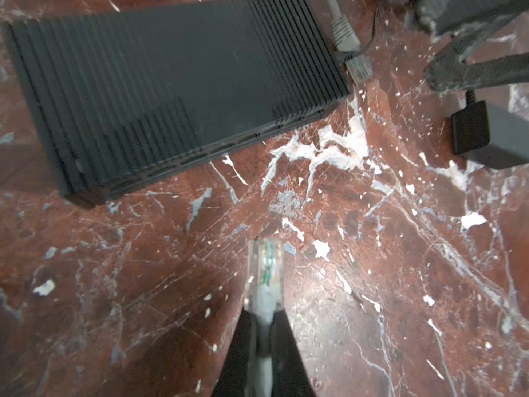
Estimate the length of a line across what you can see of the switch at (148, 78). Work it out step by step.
Physical span ≈ 13.7 cm
Edges: (33, 120), (315, 18)
Span in the image = √((315 - 33)² + (120 - 18)²) = 300 px
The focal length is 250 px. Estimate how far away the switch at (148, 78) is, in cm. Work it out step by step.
Distance from the camera = focal length × physical span / span in the image = 250 × 13.7 / 300 = 11.4 cm
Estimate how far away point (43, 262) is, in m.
0.10
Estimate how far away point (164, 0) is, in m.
0.14
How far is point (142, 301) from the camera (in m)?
0.11
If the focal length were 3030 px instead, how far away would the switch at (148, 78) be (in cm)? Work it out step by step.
Distance from the camera = focal length × physical span / span in the image = 3030 × 13.7 / 300 = 138.4 cm
